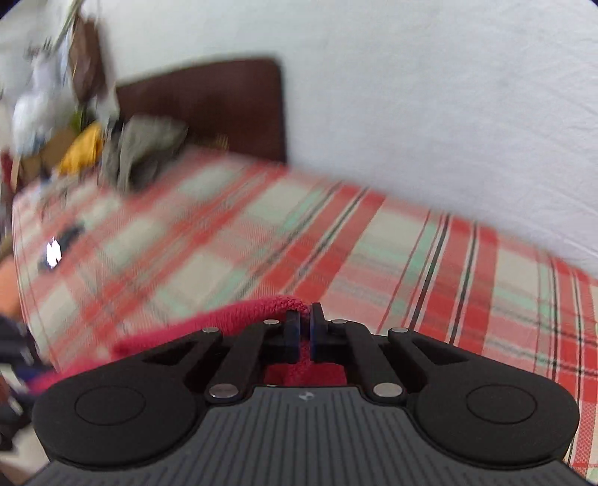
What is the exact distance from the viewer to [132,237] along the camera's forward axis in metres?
0.520

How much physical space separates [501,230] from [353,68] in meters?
0.397

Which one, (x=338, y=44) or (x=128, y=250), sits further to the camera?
(x=128, y=250)

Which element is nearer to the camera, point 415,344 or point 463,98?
point 415,344

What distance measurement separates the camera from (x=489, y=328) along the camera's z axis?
31.8 centimetres

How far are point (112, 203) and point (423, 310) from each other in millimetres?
782

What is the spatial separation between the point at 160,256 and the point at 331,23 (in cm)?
53.3

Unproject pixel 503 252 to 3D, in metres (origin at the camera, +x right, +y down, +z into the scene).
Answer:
(0.372, 0.020, 0.435)

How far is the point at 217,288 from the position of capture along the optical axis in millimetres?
410

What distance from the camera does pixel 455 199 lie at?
17.74 inches

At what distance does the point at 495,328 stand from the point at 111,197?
95.0cm

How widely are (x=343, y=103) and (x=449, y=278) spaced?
1.177 feet

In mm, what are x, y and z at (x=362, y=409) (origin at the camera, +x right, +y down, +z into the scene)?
(12, 35, 50)

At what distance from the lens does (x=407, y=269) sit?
1.393 ft

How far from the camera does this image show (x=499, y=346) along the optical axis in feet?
0.965

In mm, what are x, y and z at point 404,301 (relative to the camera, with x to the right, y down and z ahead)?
(139, 84, 374)

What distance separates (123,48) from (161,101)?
0.393m

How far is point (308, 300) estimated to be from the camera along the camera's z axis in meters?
0.387

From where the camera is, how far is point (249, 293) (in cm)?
40.2

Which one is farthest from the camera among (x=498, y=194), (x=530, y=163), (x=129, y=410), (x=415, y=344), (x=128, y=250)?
(x=128, y=250)

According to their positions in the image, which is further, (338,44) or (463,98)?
(338,44)

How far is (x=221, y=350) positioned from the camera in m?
0.081

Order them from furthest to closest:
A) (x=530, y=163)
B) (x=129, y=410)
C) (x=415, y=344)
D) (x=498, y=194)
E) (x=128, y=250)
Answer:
(x=128, y=250)
(x=498, y=194)
(x=530, y=163)
(x=415, y=344)
(x=129, y=410)
